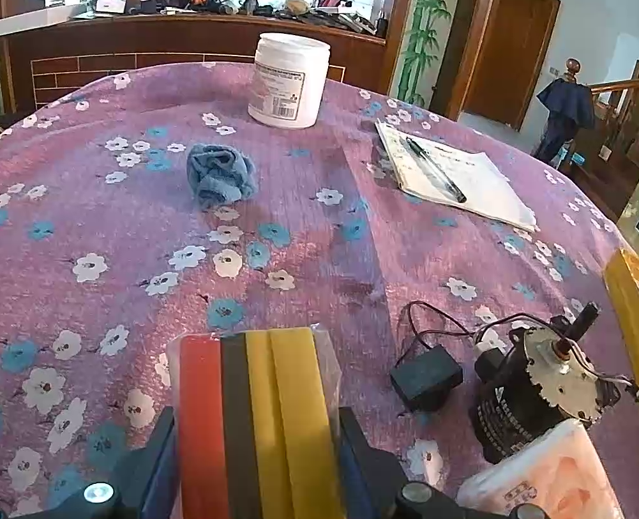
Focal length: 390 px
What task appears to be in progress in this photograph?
A gripper appears to be holding or moving a striped pack over a cloth-covered surface.
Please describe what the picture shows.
The picture shows a gripper at a pack with red, dark and yellow stripes above a floral cloth, on which a white jar, a crumpled blue cloth, a pen on paper and a black device with wires are also placed.
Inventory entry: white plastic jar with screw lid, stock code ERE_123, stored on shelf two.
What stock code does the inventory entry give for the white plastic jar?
The stock code given for the jar is ERE_123.
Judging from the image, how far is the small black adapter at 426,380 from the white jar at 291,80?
Approximately 35.8cm.
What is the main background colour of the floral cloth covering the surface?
Purple or mauve
